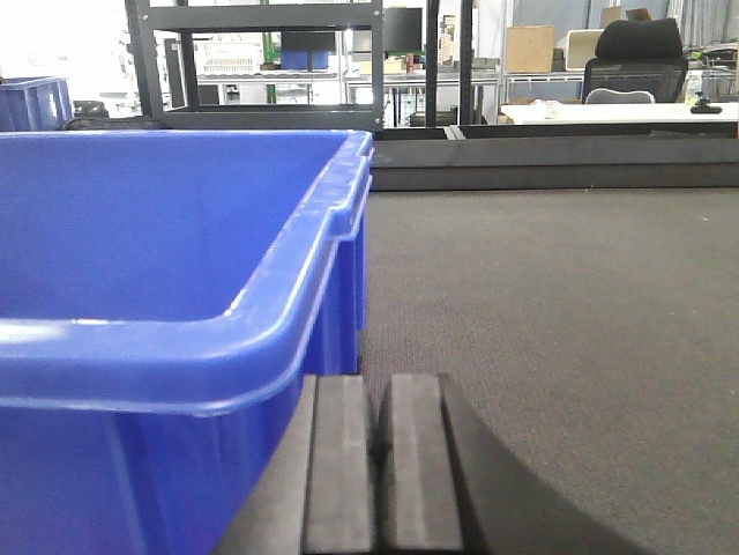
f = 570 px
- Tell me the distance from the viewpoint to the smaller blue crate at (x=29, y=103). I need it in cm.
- 155.1 cm.
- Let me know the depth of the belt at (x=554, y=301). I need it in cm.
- 55.2 cm.
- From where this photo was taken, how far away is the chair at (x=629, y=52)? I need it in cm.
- 287.1 cm.
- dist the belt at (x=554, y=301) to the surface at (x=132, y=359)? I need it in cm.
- 49.1 cm.
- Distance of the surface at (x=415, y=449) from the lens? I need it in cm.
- 8.8 cm.
